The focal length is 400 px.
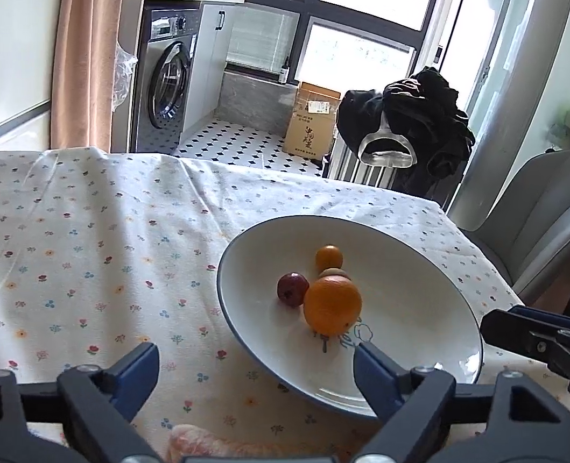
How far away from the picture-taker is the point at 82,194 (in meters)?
0.371

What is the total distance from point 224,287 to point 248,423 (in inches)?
3.51

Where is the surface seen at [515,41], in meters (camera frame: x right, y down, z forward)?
(0.806, -0.663, 1.104)

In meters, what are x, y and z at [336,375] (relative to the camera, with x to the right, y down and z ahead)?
(0.036, 0.099, 0.262)

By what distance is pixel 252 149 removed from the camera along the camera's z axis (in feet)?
8.135

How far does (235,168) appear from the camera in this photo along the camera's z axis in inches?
19.56

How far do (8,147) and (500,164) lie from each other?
1487 millimetres

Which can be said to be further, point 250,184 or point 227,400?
point 250,184

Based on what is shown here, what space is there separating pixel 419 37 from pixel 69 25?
2.242 m

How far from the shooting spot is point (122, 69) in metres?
1.279

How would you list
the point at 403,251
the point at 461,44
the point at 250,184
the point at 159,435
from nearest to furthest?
1. the point at 159,435
2. the point at 403,251
3. the point at 250,184
4. the point at 461,44

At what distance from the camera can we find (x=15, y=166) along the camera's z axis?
38.1 centimetres

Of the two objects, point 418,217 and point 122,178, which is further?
point 418,217

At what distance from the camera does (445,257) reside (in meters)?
0.444

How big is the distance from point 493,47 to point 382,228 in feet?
4.338

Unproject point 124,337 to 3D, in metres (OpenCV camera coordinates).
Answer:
(-0.105, 0.069, 0.240)

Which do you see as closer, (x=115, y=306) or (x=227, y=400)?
(x=227, y=400)

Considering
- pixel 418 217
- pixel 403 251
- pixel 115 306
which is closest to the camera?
pixel 115 306

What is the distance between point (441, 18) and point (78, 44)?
2158 mm

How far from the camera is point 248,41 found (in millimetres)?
2640

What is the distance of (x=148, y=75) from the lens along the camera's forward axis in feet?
5.037

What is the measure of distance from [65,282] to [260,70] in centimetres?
272.3

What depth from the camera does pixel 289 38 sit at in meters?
2.611
